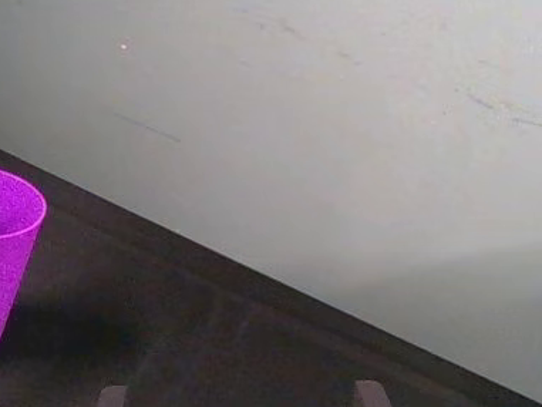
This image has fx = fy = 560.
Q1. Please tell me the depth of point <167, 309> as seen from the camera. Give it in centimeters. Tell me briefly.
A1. The z-distance from the camera to point <167, 309> is 37.1 centimeters.

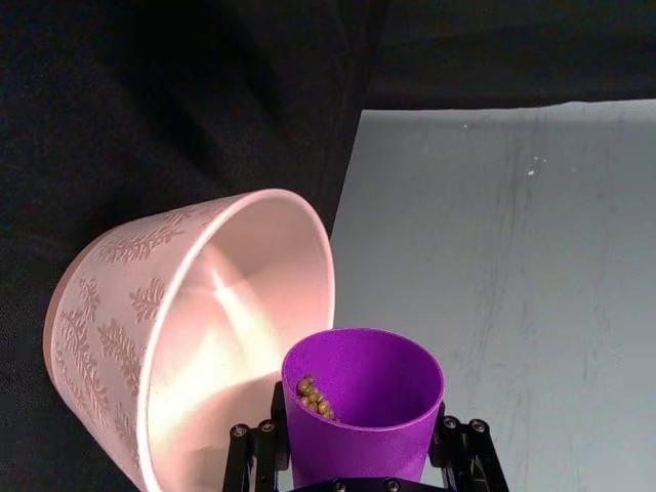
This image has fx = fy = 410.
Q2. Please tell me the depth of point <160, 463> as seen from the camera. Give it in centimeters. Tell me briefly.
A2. The z-distance from the camera to point <160, 463> is 16.9 centimeters.

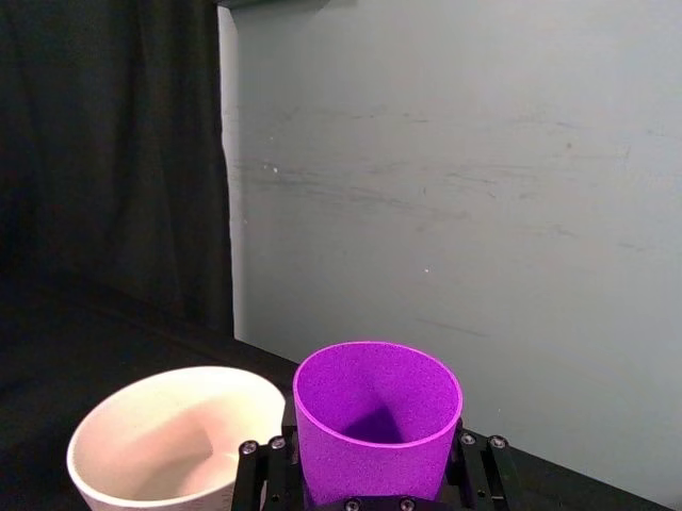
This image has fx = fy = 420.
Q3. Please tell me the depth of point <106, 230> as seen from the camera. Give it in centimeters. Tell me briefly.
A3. The z-distance from the camera to point <106, 230> is 79.3 centimeters.

